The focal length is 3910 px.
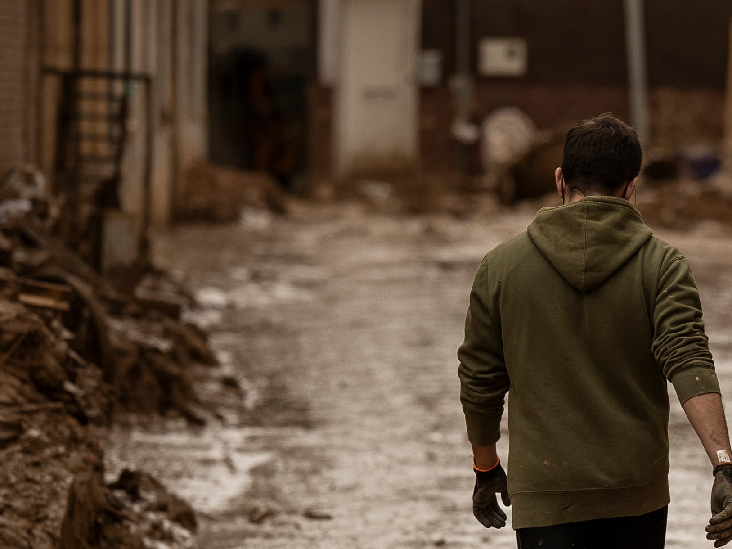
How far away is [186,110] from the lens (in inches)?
1994

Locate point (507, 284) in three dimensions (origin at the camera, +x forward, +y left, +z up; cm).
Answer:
(926, -33, -2)

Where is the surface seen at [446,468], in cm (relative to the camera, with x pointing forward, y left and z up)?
(1847, -38, -92)

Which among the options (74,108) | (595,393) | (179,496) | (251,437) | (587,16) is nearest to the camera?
(595,393)

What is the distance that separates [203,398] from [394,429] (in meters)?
1.61

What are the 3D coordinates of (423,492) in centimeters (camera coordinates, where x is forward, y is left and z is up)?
(1740, -25, -97)

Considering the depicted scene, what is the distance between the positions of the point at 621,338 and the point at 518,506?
47 centimetres

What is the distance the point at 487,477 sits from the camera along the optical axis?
373 inches

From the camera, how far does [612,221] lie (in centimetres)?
921

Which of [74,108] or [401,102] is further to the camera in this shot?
[401,102]

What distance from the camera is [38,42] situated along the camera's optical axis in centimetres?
2873

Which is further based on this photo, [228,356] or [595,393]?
[228,356]

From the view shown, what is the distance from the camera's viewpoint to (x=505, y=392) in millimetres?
9595

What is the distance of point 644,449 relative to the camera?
9.14 metres

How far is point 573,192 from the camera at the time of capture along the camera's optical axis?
939 centimetres

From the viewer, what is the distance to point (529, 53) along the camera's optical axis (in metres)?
56.6

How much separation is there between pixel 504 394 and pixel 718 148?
42924 mm

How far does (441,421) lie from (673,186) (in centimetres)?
2828

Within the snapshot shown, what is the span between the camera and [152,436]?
64.6 feet

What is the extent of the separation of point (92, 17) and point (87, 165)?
261cm

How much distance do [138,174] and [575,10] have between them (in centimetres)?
1692

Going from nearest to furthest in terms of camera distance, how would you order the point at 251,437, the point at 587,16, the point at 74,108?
the point at 251,437 < the point at 74,108 < the point at 587,16

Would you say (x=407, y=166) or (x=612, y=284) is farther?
(x=407, y=166)
